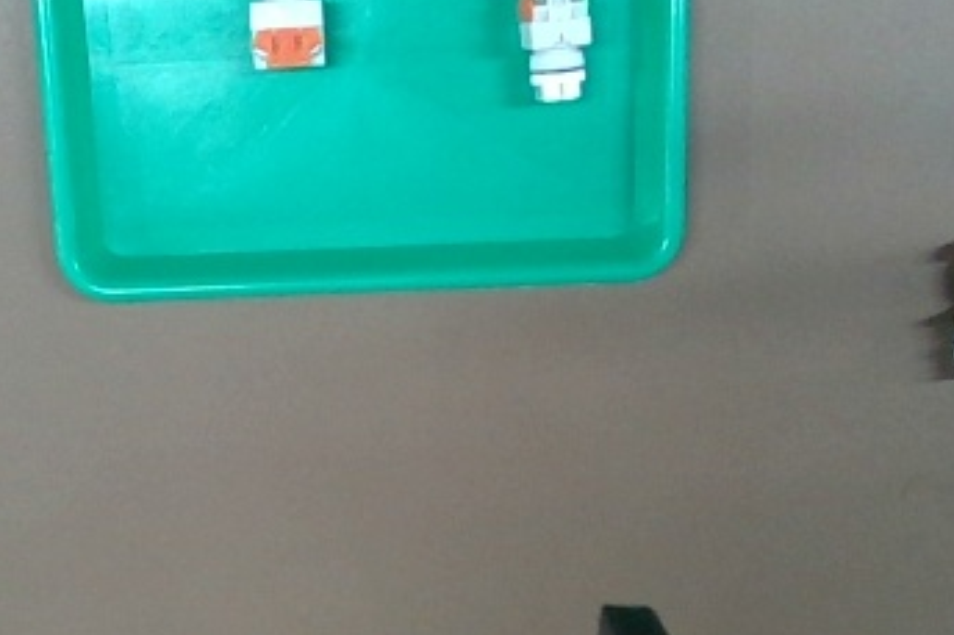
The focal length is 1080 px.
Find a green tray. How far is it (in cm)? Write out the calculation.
Location: (400, 167)
Opposite edges: (42, 59), (687, 31)
Apparent span = √((687 - 42)² + (59 - 31)²) = 646 px
True span ≈ 33.6 cm
Distance from the camera = focal length · true span / apparent span = 1080 · 33.6 / 646 = 56.2 cm
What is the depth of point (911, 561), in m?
0.64
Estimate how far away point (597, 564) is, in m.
0.64
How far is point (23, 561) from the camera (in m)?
0.64
